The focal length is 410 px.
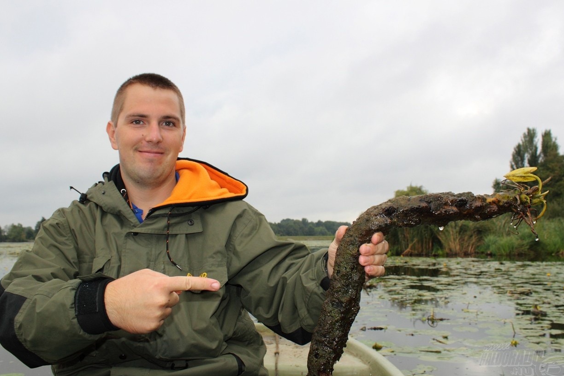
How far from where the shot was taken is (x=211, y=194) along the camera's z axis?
7.94 feet

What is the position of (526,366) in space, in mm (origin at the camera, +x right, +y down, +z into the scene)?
(2449, 1784, 4040)

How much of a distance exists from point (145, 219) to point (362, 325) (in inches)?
181

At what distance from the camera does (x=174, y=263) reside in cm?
219

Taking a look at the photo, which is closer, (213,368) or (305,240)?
(213,368)

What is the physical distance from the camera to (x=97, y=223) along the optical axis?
2261 millimetres

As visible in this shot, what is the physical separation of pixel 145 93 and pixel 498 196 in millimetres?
2005

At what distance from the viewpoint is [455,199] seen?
1.89 m

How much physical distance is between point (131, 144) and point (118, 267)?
2.37 ft

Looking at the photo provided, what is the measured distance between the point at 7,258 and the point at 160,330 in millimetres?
22674

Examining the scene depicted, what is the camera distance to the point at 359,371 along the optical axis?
3.26 metres

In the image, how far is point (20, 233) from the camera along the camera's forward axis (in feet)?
187

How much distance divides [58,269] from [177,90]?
1.32 meters

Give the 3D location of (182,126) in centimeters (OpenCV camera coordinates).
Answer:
(-64, -40, 264)

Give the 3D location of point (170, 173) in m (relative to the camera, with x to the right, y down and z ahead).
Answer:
(-0.70, -0.09, 2.58)

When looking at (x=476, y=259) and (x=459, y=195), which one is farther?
(x=476, y=259)

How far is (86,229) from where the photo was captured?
88.3 inches

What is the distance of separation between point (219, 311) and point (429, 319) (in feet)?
15.0

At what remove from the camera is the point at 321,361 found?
200 centimetres

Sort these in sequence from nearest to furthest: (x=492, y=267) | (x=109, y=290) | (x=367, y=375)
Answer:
(x=109, y=290) → (x=367, y=375) → (x=492, y=267)

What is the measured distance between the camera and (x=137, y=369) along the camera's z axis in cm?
208

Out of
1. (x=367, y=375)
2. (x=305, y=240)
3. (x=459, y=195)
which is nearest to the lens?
(x=459, y=195)

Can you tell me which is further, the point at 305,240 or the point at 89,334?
the point at 305,240
